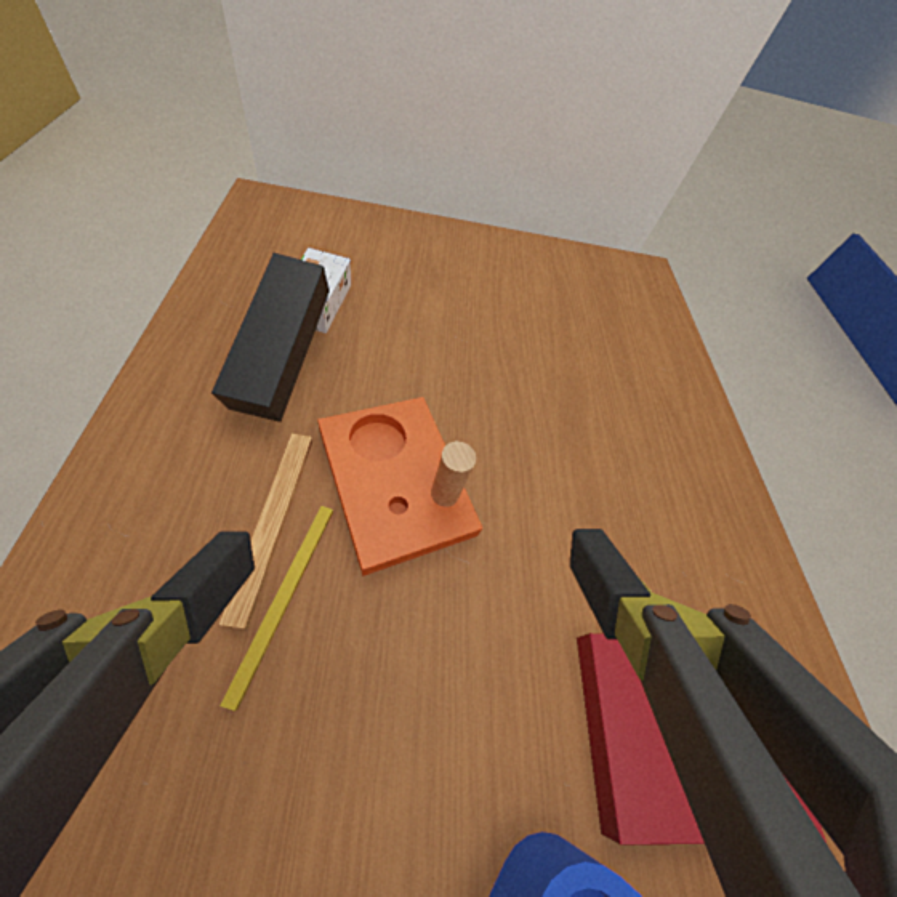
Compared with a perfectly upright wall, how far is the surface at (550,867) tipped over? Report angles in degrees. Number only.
0

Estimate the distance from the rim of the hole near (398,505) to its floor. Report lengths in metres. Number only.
0.012

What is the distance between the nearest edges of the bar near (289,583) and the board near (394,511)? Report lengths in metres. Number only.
0.008

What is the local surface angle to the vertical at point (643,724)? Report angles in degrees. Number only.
90

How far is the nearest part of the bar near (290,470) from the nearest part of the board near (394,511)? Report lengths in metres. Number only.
0.008

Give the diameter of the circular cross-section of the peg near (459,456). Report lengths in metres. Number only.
0.023

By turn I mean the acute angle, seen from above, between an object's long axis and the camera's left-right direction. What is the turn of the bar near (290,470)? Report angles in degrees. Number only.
84

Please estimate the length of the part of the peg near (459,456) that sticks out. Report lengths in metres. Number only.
0.057

